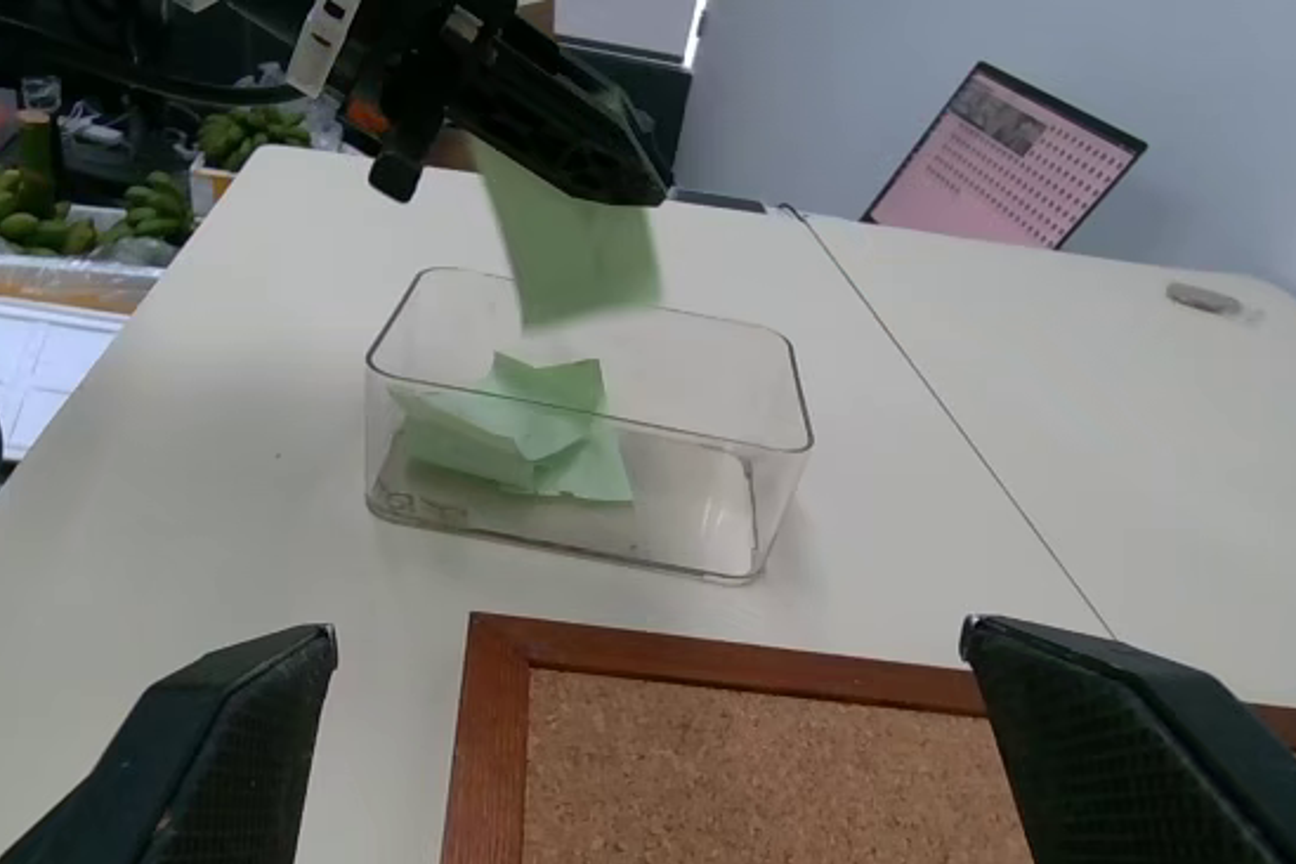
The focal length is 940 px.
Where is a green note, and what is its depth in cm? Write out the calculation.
Location: (579, 253)
Edges: (504, 234), (641, 207)
Span in pixels = √((641 − 504)² + (234 − 207)²) = 140 px
True span ≈ 4.4 cm
Distance = focal length × true span ÷ span in pixels = 940 × 4.4 ÷ 140 = 29.5 cm
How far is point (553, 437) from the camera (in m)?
0.304
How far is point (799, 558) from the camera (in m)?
0.330
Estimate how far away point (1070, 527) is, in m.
0.371
